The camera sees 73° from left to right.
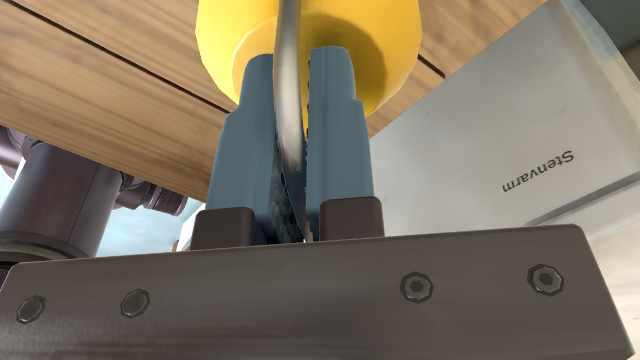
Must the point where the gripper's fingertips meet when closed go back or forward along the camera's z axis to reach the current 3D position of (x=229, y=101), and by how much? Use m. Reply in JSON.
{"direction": "forward", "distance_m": 0.255}

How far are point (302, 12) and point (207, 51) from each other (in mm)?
40

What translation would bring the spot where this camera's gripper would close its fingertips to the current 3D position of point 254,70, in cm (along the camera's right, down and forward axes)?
(-1.3, -0.5, -1.9)

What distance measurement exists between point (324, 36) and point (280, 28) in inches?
1.05

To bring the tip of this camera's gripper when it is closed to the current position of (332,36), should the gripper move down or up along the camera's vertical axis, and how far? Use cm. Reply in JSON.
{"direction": "up", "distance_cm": 1.8}

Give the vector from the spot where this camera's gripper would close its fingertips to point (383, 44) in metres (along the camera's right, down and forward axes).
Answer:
(0.023, -0.017, 0.000)

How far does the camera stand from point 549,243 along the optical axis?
0.209 feet

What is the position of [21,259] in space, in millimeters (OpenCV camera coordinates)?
(-435, 116, 630)

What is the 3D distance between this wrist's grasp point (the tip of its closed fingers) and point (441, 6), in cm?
22.8

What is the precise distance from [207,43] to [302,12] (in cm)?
3.8

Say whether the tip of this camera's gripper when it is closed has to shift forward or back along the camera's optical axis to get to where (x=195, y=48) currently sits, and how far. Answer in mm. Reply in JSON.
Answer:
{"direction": "forward", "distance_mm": 211}

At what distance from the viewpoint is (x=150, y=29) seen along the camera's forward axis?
1.074ft

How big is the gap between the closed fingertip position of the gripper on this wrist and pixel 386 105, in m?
0.270

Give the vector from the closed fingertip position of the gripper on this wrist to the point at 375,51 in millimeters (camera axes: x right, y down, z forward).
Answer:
(20, -15, 0)

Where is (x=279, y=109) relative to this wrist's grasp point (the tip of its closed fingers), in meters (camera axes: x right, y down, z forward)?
(-0.005, 0.008, -0.037)

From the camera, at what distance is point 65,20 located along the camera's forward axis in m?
0.322

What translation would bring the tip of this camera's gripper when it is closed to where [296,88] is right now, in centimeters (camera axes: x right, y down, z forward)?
(-0.1, 0.4, -3.6)

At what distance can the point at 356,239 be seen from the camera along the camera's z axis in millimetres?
69

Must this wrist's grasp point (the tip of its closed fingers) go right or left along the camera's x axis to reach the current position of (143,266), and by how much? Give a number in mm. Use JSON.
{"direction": "left", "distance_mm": 26}

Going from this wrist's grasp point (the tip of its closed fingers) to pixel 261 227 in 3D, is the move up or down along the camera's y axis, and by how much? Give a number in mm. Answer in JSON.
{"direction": "down", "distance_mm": 33}
